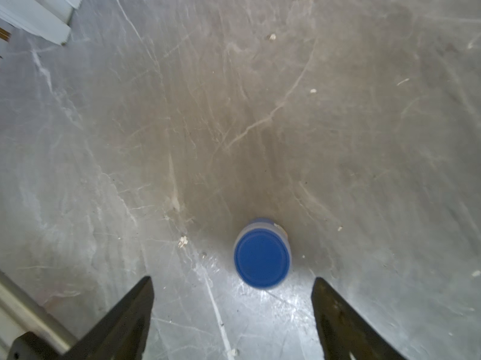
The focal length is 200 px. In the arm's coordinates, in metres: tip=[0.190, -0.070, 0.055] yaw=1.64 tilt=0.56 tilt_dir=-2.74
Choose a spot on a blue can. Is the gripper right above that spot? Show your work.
Blue can: pixel (262, 253)
Spot straight below the gripper: (236, 269)
Error right in the image ≈ 0.015 m
Error up in the image ≈ 0.010 m
Image right, in the arm's axes = (cos(yaw), sin(yaw)) = (cos(1.64), sin(1.64)) = (-0.069, 0.998)
Image up, in the arm's axes = (-sin(yaw), cos(yaw)) = (-0.998, -0.069)
Move = error right × image right + error up × image up = 0.015 × (-0.069, 0.998) + 0.010 × (-0.998, -0.069) = (-0.011, 0.014) m
Goal = tip + move = (0.190, -0.070) + (-0.011, 0.014) = (0.179, -0.056) m
Distance to move = √((-0.011)² + 0.014²) = 0.018 m
Lined up (within 0.02 m)? 0.018 < 0.02, so yes
